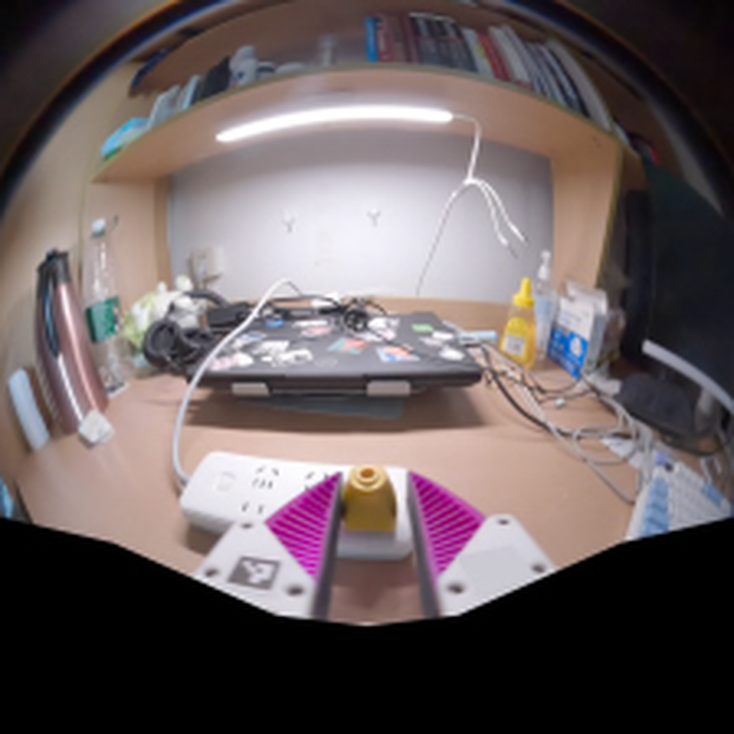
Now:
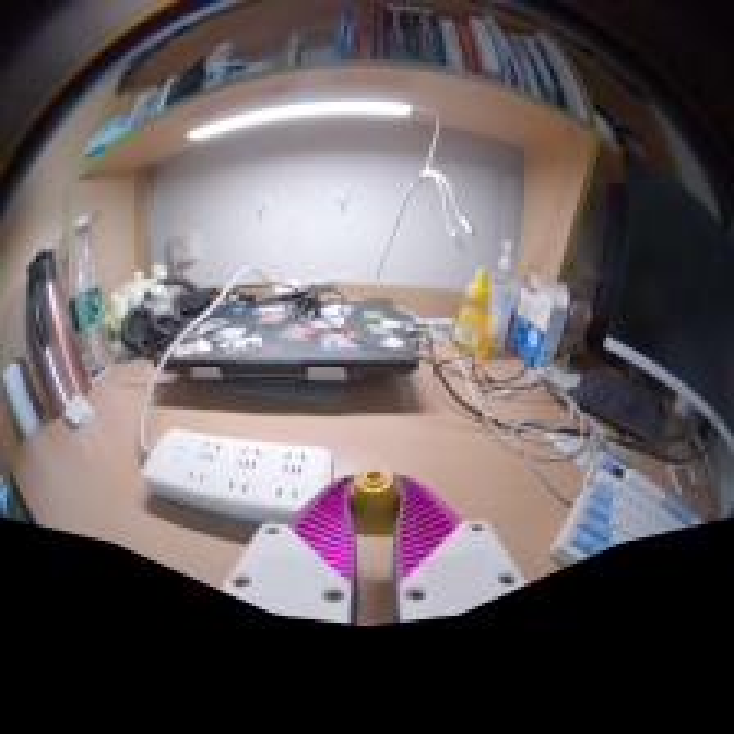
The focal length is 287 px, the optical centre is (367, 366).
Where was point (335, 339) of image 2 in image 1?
[392, 351]
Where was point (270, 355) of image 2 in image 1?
[324, 368]
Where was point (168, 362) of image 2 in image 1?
[203, 376]
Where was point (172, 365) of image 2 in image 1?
[207, 380]
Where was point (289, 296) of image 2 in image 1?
[329, 309]
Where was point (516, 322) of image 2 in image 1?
[557, 332]
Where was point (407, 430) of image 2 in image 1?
[476, 445]
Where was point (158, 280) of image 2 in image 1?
[183, 292]
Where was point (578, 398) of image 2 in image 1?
[624, 402]
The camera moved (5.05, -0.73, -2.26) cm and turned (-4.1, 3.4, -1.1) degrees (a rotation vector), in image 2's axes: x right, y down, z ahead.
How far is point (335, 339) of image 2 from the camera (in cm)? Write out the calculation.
Match in image 1: (392, 351)
Lens distortion: small
With the camera's turn undone = (392, 351) rotated by (4.1, -3.4, 1.1) degrees = (375, 331)
Parallax in x = 375 − 335 = 40 px
Pixels from centre = 375 − 367 = 8 px
Depth = (focal length × move right − pixels from centre × move ahead) ÷ parallax = (287 × 5.05 − 8 × (-2.26)) ÷ 40 = (1449.35 − (-18.08)) ÷ 40 = 1467.43 ÷ 40 = 36.7 cm
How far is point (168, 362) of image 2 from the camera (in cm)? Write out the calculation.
Match in image 1: (203, 376)
Lens distortion: too large to triangulate
Depth ≈ 30.9 cm
